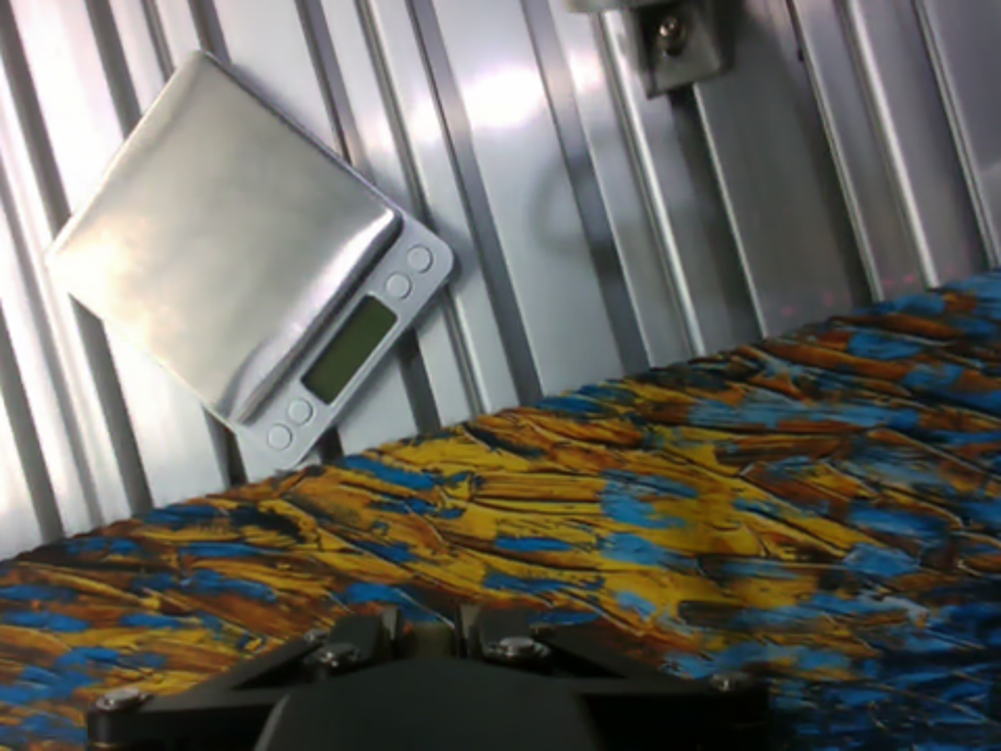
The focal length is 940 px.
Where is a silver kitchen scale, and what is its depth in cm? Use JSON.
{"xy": [240, 257], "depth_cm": 34.2}
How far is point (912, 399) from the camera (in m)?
0.322
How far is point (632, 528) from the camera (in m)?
0.339
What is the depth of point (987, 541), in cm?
32.0
